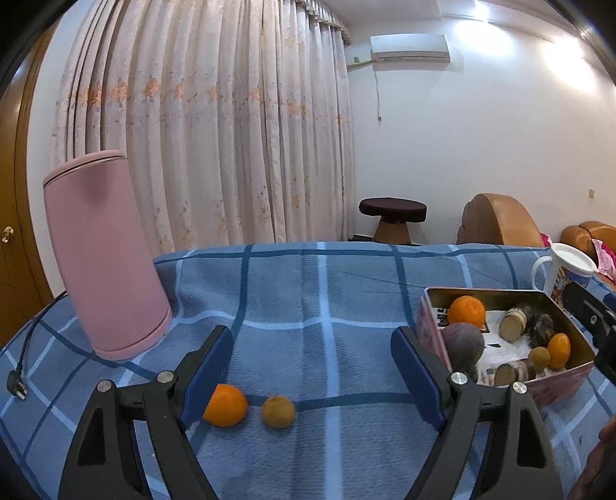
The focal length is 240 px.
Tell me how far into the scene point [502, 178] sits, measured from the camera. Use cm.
Somewhere near 163.9 centimeters.
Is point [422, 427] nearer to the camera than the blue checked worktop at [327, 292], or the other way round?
Going with point [422, 427].
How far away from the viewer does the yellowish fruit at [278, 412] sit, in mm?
146 millimeters, roughly.
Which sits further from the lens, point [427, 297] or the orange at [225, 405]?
Point [427, 297], I'd say.
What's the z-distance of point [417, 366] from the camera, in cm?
About 8.1 centimeters from the camera.
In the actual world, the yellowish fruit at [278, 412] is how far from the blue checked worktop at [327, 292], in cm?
Close to 16.9 centimeters.
